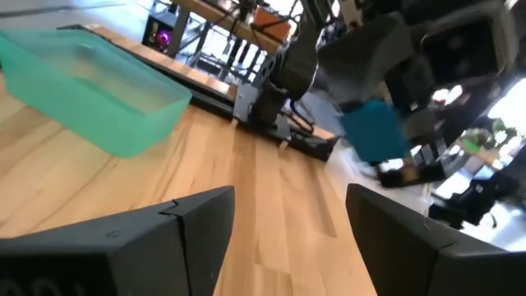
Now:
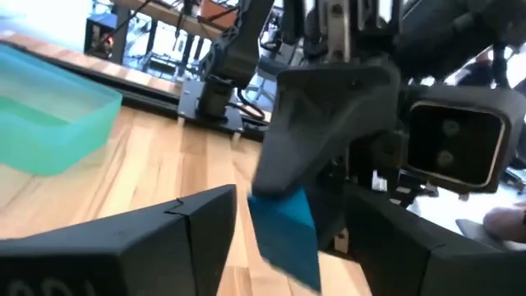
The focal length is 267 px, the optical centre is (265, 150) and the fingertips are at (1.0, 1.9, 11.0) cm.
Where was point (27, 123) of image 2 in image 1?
[118, 109]
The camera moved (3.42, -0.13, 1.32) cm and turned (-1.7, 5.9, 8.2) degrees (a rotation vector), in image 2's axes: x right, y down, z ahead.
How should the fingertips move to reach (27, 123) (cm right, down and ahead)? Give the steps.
Same point in image 1: (118, 109)
Lens distortion: small
Without the rotation = (118, 109) rotated by (1.7, -5.9, -8.2) degrees = (74, 123)
Shift in x = 74 - 27 = 47 px
Pixels from centre = 74 - 265 = -191 px
Depth = (focal length · move right - pixels from centre · move ahead) / shift = (267 · 3.42 - (-191) · 1.32) / 47 = (913.14 - (-252.12)) / 47 = 1165.26 / 47 = 24.8 cm
Right of the camera ≈ -22.4 cm
Down from the camera ≈ -2.5 cm
Offset = (right, down, depth) - fingertips = (-22.4, -2.5, 24.8) - (1.0, 1.9, 11.0) = (-23.4, -4.4, 13.8) cm
Between the fingers? no
